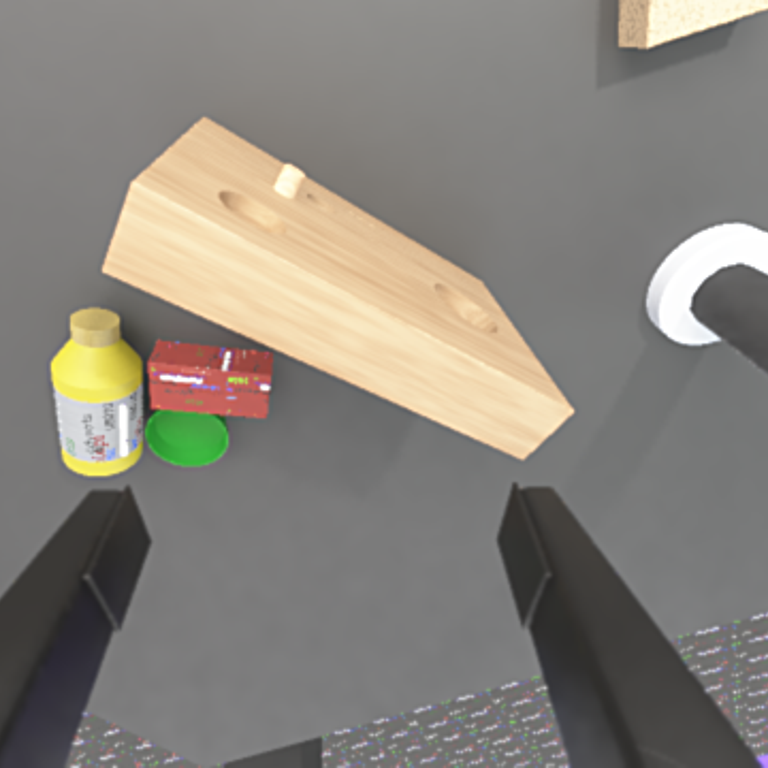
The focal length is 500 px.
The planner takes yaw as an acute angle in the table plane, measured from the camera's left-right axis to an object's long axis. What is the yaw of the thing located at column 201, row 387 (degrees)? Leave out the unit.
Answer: 13
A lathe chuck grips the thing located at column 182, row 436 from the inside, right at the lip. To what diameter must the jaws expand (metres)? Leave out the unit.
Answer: 0.064
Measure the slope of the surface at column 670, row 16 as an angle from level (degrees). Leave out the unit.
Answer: 0
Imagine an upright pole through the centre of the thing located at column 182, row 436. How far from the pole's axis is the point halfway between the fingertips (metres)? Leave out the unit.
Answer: 0.229
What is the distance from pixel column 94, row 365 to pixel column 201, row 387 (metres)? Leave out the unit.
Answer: 0.073
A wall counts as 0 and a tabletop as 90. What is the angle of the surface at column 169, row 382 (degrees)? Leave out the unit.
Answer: 90
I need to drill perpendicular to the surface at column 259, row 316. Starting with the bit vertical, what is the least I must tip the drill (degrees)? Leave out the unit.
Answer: 0
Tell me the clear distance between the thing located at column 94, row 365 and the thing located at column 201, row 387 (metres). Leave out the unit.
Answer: 0.006
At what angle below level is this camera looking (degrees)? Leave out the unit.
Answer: 53
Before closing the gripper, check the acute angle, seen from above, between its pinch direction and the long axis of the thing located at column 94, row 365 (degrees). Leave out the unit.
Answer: 77
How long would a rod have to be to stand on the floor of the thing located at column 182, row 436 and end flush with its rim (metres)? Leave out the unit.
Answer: 0.015
